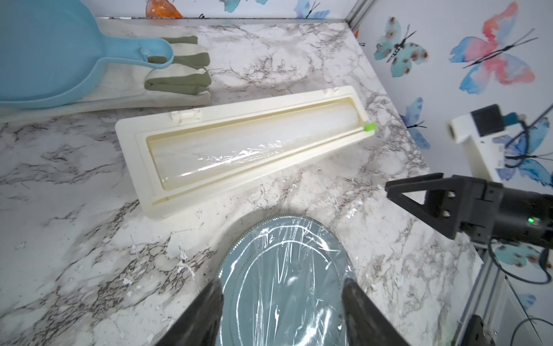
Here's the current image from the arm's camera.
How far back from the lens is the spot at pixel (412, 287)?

Maybe 37.6 centimeters.

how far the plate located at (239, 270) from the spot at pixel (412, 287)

Around 34.7 centimeters.

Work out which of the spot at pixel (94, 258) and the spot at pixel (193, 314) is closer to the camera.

I'd say the spot at pixel (193, 314).

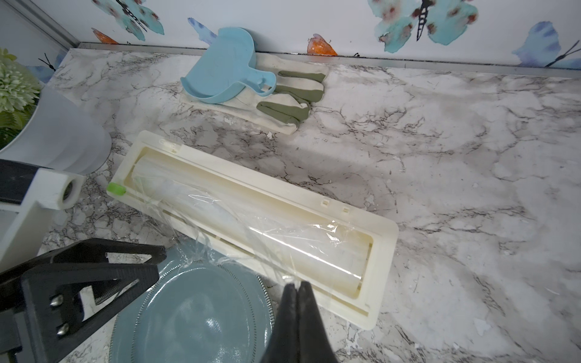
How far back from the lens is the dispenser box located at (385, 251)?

Maybe 18.3 centimeters.

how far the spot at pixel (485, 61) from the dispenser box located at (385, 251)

Around 34.4 centimeters.

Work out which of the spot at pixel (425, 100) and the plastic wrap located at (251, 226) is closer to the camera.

I'd say the plastic wrap located at (251, 226).

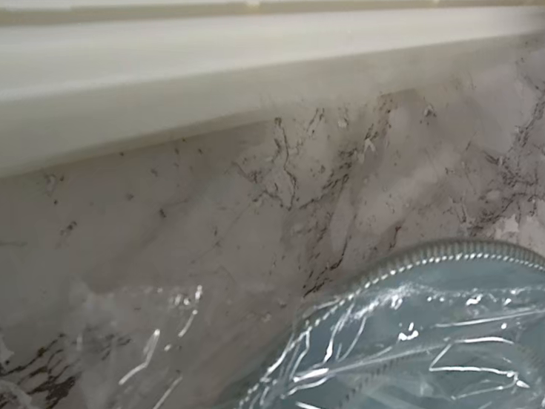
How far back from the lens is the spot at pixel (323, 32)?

Maybe 14.2 centimeters.

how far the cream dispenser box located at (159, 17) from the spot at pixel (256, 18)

Around 2.6 centimeters.

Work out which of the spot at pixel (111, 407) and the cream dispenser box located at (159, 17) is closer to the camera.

I'd say the cream dispenser box located at (159, 17).

